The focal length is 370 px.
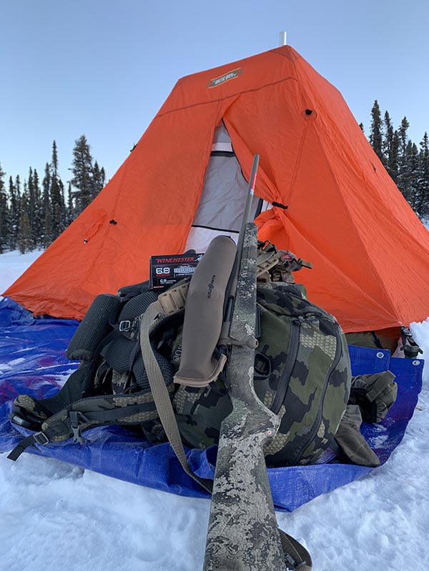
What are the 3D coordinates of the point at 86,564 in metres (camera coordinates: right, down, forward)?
(-0.36, 0.78, 1.03)

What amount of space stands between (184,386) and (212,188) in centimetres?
283

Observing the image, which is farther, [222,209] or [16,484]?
[222,209]

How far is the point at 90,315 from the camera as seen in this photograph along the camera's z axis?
5.69 feet

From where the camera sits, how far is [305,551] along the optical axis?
3.17ft

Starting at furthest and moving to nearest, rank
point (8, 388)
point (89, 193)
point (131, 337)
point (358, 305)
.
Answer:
point (89, 193), point (358, 305), point (8, 388), point (131, 337)

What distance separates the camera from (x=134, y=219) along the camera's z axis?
4.05 metres

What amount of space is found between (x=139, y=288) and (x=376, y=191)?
8.92ft

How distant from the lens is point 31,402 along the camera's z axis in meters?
1.71

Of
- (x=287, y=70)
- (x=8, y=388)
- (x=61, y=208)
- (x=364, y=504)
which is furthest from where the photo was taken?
(x=61, y=208)

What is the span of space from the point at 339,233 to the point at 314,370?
2069 mm

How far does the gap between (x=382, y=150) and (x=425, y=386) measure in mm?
36783

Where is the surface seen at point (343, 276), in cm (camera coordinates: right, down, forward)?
(109, -8, 312)

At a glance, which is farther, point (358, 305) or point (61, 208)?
point (61, 208)

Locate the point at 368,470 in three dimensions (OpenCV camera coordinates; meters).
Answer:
(0.60, 0.72, 1.44)

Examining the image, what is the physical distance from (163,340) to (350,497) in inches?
35.6

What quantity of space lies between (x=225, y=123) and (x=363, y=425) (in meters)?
3.08

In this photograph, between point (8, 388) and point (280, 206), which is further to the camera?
point (280, 206)

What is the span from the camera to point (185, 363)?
1231mm

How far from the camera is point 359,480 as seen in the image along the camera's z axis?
1.41m

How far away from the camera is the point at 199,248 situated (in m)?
3.86

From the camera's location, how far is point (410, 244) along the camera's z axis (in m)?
3.47

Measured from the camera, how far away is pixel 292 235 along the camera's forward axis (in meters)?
3.34
